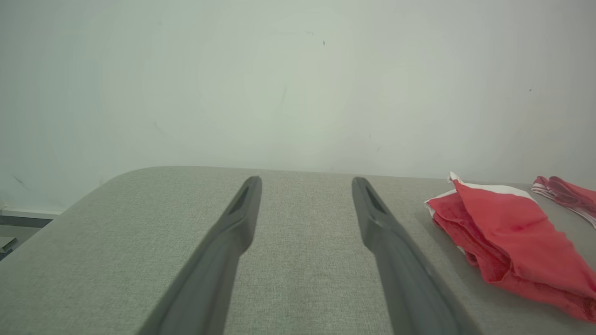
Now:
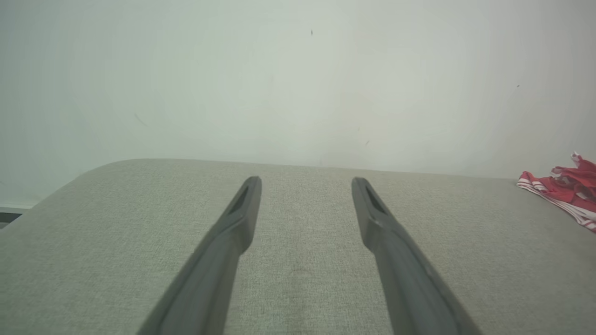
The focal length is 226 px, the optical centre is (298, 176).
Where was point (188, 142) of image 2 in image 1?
[204, 150]
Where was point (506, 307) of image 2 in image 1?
[523, 312]
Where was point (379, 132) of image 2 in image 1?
[391, 138]
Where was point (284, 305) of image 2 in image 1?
[307, 309]
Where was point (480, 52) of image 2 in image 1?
[491, 58]
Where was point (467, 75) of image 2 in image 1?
[479, 80]
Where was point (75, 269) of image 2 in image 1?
[108, 273]
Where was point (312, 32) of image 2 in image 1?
[324, 42]
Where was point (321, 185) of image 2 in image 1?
[336, 192]
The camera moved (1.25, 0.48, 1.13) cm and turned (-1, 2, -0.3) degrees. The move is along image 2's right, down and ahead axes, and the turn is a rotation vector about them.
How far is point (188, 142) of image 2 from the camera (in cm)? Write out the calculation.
Match in image 1: (204, 150)
Lens distortion: small
Without the rotation = (204, 150) rotated by (1, -2, 0.3) degrees = (195, 145)
Shift in x = 195 - 188 = 7 px, too small to triangulate
Depth: about 58.3 cm
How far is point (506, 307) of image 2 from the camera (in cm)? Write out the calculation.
Match in image 1: (523, 312)
Lens distortion: too large to triangulate
Depth: about 20.7 cm
